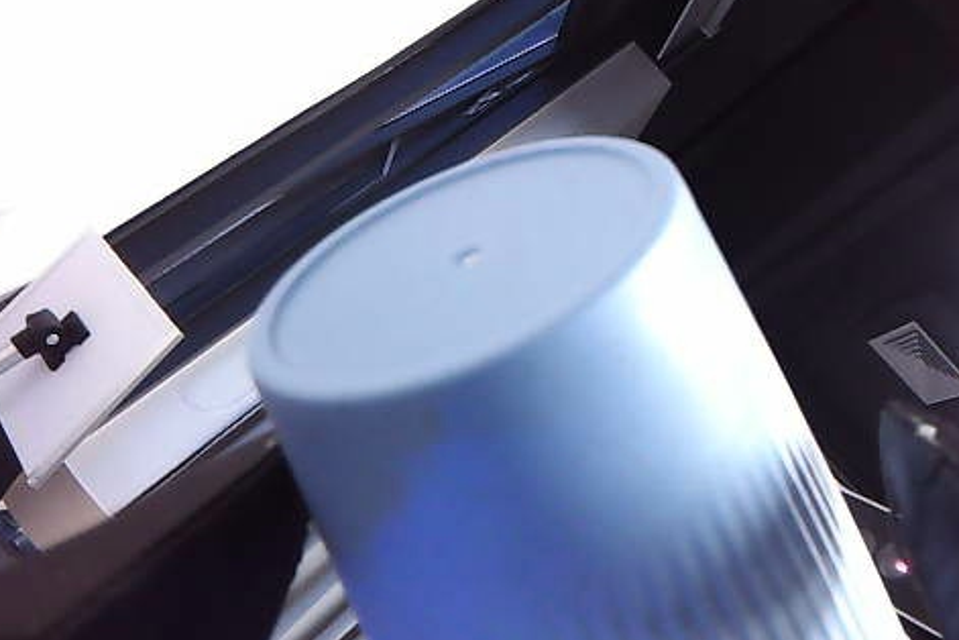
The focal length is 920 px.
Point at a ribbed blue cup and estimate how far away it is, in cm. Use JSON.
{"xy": [548, 455], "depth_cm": 9.3}
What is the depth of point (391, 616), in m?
0.10
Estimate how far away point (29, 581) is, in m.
0.09
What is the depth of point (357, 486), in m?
0.10
